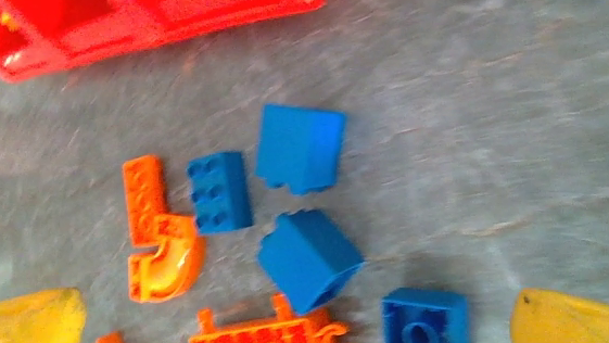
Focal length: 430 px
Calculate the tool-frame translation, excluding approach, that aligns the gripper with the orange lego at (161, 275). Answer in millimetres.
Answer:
Left by 97 mm / down by 139 mm.
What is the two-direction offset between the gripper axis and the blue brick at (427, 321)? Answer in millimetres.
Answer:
Right by 55 mm / down by 72 mm.
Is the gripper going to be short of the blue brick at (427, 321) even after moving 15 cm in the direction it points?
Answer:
No.
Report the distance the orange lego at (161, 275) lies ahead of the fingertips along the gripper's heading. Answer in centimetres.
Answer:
16.2 cm.
